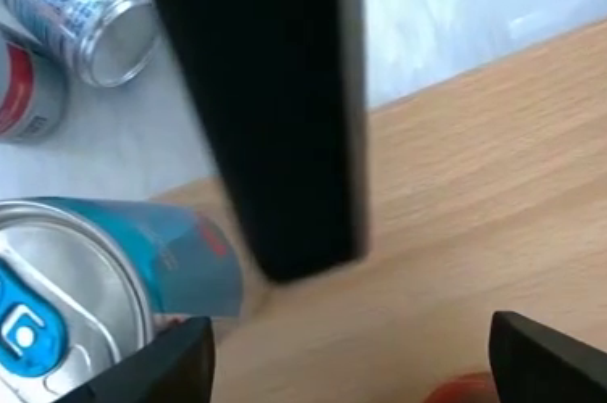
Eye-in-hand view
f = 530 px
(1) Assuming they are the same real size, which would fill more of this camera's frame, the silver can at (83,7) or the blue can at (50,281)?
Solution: The blue can
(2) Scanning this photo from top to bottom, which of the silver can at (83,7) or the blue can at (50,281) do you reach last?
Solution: The blue can
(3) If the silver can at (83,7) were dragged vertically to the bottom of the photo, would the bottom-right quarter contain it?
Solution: No
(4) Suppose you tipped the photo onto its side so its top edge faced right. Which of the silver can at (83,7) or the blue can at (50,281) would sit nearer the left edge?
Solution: The blue can
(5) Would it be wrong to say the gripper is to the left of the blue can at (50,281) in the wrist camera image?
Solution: Yes
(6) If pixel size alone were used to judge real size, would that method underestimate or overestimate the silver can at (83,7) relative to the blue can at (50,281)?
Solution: Underestimate
